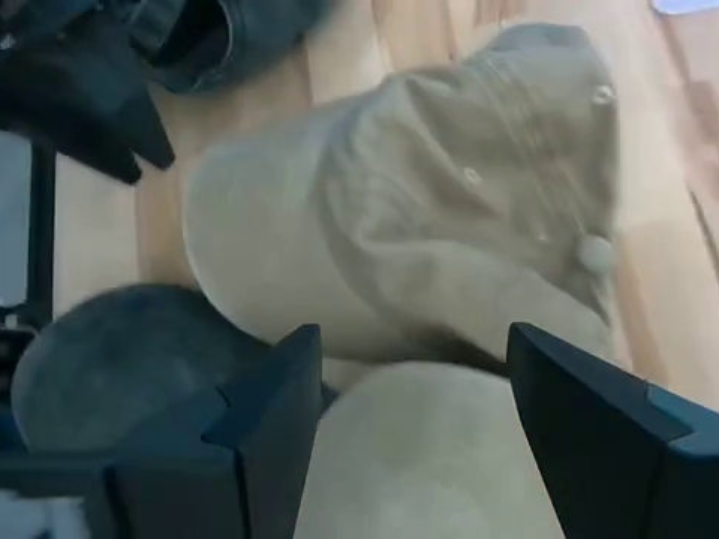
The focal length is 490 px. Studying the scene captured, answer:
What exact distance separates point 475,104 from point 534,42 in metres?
0.042

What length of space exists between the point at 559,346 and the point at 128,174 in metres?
0.197

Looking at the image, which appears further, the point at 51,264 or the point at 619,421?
the point at 51,264

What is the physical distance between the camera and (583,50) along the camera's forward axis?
0.199 meters

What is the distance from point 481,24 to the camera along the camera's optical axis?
0.267 metres

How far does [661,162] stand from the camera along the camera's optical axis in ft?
0.734

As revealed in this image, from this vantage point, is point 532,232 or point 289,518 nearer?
point 289,518

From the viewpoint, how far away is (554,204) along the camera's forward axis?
8.11 inches

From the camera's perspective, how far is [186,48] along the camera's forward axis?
25.6 centimetres

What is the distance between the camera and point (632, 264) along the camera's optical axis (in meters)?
0.219

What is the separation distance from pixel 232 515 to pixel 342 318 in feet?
0.460

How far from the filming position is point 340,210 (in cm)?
19.2

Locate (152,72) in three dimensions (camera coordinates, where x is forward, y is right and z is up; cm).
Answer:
(26.0, -10.9, 10.4)

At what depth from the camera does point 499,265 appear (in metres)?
0.186

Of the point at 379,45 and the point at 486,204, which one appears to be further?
the point at 379,45

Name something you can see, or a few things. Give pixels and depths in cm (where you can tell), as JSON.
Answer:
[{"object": "tan brim", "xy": [424, 448]}, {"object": "tan crown", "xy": [424, 210], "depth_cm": 19.7}]

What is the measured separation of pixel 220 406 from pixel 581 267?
0.594 feet

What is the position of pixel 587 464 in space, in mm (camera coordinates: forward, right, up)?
(74, 36, -30)
